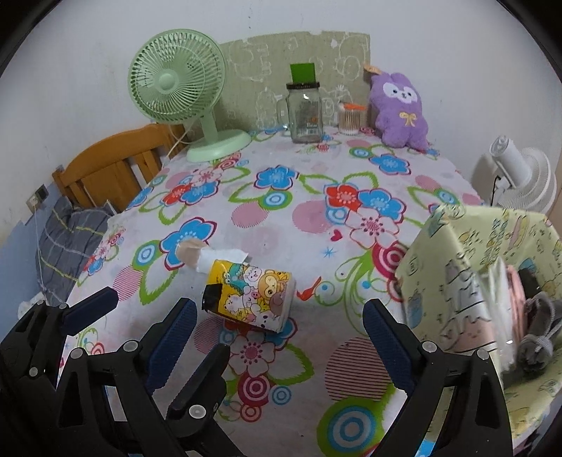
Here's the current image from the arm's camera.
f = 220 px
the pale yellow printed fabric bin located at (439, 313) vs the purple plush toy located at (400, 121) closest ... the pale yellow printed fabric bin
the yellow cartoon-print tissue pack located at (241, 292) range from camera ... 6.9 in
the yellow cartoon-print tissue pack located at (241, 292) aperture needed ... 1.9 in
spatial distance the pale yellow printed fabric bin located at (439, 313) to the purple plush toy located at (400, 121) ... 17.4 in
